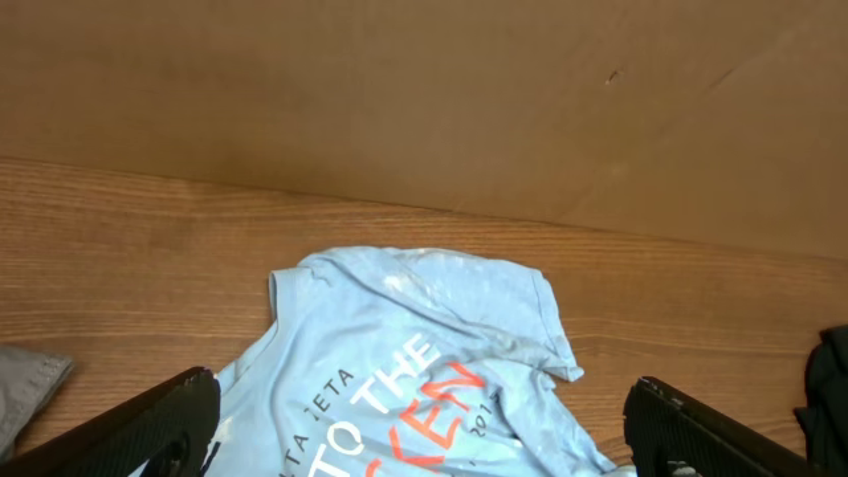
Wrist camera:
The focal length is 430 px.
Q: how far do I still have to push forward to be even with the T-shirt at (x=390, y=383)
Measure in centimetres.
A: 23.4 centimetres
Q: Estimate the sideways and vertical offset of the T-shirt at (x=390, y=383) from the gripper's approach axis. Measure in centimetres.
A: left by 3.4 centimetres / down by 22.8 centimetres
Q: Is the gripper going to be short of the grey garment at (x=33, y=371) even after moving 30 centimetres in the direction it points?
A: nope
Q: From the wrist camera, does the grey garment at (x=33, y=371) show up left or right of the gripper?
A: left
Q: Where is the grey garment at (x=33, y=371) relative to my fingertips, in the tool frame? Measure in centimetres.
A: left by 25.7 centimetres / down by 12.8 centimetres / forward by 14.1 centimetres
